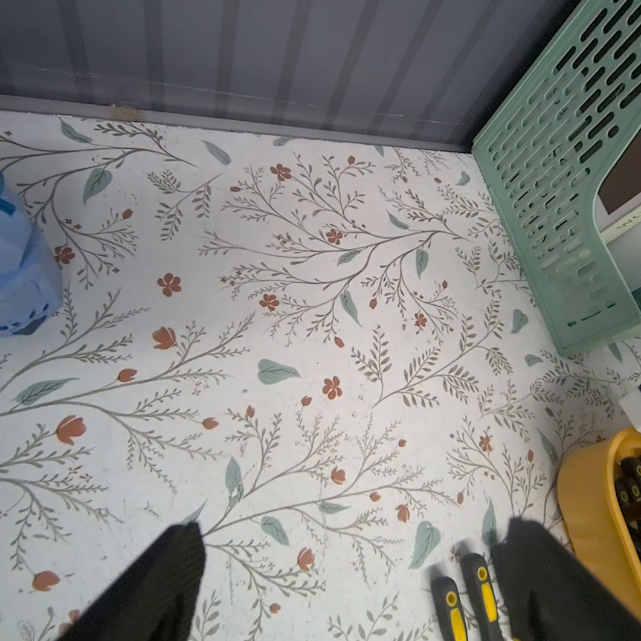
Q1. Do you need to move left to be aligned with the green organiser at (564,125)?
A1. nope

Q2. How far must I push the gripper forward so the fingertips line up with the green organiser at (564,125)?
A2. Looks like 344 mm.

